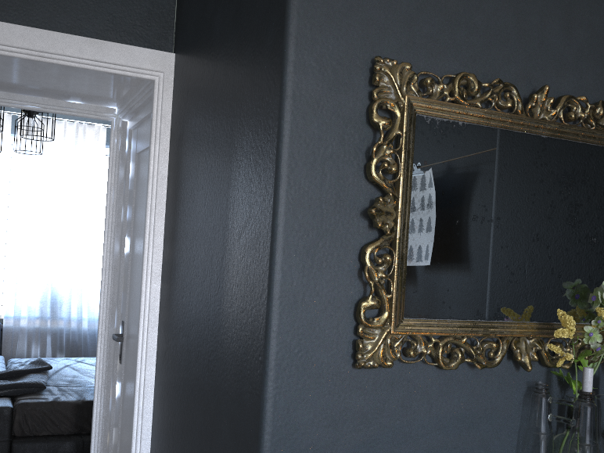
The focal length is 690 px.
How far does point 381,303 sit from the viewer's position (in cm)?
173

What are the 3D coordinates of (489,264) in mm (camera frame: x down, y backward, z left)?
(101, -1871, -503)

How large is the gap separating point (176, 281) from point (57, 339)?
15.9 ft

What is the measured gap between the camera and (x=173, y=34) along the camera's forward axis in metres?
2.71

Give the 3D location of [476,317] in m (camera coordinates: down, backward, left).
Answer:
(0.24, -1.85, -0.46)

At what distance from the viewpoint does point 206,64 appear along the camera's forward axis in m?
2.26

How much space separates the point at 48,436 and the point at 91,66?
259 cm

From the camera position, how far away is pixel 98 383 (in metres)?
3.45

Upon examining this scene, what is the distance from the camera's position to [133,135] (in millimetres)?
3442

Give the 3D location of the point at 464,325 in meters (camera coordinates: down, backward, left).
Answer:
(0.26, -1.82, -0.43)

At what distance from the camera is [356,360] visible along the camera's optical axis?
1.72 m

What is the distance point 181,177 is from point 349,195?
0.91m

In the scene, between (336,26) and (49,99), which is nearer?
(336,26)

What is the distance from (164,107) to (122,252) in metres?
1.05

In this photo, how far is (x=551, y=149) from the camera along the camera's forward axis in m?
1.97

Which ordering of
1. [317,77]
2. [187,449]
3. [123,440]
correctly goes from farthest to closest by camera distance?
1. [123,440]
2. [187,449]
3. [317,77]

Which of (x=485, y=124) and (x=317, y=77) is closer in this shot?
(x=317, y=77)

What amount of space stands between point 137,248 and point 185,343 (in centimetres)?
107

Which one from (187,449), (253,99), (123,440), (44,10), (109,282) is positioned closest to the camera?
(253,99)

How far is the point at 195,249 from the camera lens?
222cm

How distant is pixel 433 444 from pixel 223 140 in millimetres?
1034

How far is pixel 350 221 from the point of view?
1.72 meters

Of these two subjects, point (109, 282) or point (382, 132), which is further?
point (109, 282)
